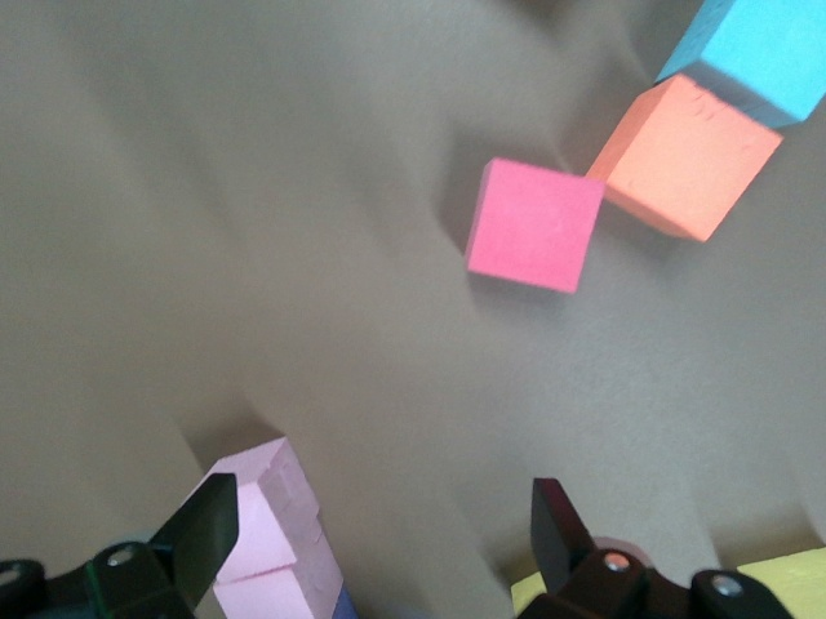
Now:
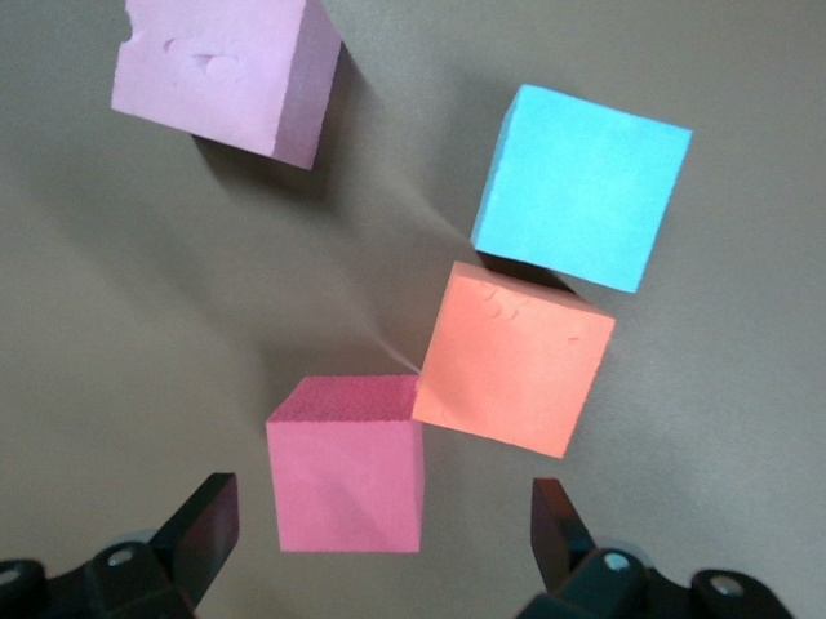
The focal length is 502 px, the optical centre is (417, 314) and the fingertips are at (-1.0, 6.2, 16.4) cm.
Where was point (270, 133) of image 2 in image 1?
out of view
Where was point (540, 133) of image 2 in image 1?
out of view
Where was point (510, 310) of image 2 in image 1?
[708, 112]
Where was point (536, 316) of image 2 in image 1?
[725, 122]
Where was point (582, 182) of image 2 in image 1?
[796, 22]
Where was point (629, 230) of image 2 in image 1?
[817, 68]
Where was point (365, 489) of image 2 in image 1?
[551, 232]
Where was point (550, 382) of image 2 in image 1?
[718, 177]
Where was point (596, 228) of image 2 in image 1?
[794, 62]
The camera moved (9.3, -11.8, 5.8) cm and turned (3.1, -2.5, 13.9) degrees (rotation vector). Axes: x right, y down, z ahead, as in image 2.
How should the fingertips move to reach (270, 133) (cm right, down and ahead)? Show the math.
Same point in image 1: out of view, so can't triangulate
Depth by eye ≈ 17.8 cm
Right of the camera = (x - centre x) · depth / focal length = (270 - 417) · 17.8 / 502 = -5.2 cm
Down from the camera = (y - centre y) · depth / focal length = (133 - 314) · 17.8 / 502 = -6.4 cm
Offset = (right, down, depth) - fingertips = (-5.2, -6.4, 17.8) - (-1.0, 6.2, 16.4) = (-4.2, -12.6, 1.4) cm
If I closed now, would that point be between the fingertips? no
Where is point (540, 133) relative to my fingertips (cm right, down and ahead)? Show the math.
Same point in image 1: out of view, so can't triangulate
Depth by eye ≈ 17.3 cm
Right of the camera = (x - centre x) · depth / focal length = (540 - 417) · 17.3 / 502 = 4.2 cm
Down from the camera = (y - centre y) · depth / focal length = (133 - 314) · 17.3 / 502 = -6.2 cm
Offset = (right, down, depth) - fingertips = (4.2, -6.2, 17.3) - (-1.0, 6.2, 16.4) = (5.2, -12.4, 0.9) cm
If I closed now, would that point be between the fingertips? no
